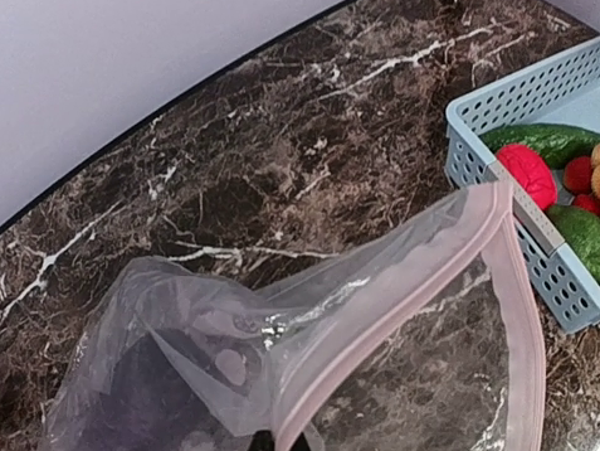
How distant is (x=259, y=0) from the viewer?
0.496 metres

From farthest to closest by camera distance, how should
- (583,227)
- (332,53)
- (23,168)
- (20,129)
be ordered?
(332,53)
(23,168)
(20,129)
(583,227)

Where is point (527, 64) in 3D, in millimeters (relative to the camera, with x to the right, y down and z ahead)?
(284, -195, 459)

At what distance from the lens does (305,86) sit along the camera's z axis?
47.4 centimetres

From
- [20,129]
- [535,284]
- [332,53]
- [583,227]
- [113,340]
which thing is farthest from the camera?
[332,53]

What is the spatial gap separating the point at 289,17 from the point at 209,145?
9.32 inches

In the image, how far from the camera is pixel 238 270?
0.371 metres

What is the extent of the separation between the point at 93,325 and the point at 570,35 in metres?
0.680

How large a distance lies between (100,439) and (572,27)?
0.749 meters

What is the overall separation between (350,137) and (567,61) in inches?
9.61

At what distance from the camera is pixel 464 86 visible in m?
0.448

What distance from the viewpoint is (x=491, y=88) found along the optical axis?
0.332 meters

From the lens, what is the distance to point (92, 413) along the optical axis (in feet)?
1.032

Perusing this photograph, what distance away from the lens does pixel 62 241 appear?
1.338ft

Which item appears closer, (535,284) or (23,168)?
(535,284)

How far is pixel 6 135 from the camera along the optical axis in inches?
15.34

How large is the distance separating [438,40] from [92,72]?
0.417 metres

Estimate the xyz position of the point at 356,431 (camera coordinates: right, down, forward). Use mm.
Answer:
(43, 152, 294)

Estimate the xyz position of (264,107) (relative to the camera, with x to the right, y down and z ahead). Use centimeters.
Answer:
(-3.8, -13.0, 46.4)

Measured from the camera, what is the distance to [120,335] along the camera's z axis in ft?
1.136

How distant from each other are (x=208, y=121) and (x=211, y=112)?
14 millimetres

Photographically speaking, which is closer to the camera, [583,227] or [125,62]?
[583,227]

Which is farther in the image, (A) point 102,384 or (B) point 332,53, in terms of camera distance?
(B) point 332,53
